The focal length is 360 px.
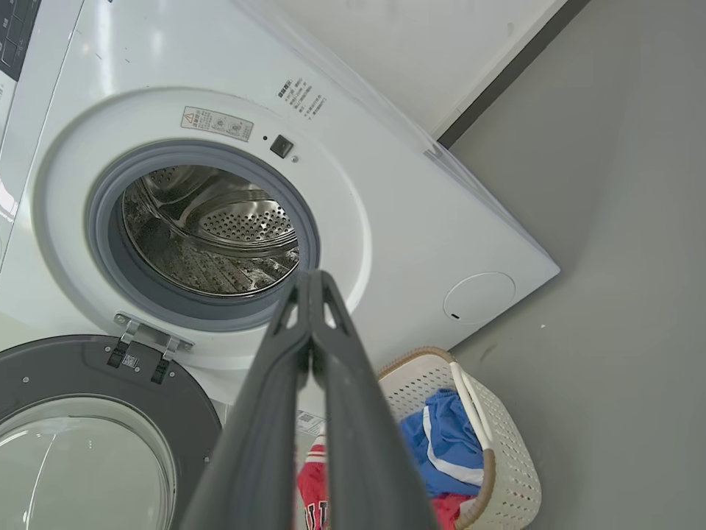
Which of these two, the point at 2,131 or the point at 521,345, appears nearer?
the point at 2,131

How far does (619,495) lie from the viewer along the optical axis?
0.438 meters

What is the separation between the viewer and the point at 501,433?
0.468 metres

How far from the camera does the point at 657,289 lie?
1.680ft

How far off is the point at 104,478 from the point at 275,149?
528mm

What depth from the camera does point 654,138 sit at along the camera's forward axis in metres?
0.613

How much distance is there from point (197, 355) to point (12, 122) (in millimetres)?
454

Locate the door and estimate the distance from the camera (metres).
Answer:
(36, 435), 0.435 metres

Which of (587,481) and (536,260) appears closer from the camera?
(587,481)

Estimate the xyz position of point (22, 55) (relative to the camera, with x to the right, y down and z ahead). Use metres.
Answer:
(-0.347, -0.222, 0.327)

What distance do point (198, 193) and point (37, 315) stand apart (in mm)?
436

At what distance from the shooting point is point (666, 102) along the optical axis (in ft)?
2.041

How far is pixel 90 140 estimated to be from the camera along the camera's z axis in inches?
15.58

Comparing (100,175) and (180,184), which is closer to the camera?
(100,175)

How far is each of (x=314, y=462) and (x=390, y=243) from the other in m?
0.379

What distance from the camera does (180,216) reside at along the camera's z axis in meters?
0.881

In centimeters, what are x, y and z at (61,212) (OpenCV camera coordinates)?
(-40.4, -7.3, 45.0)

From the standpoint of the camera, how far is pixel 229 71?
360 mm
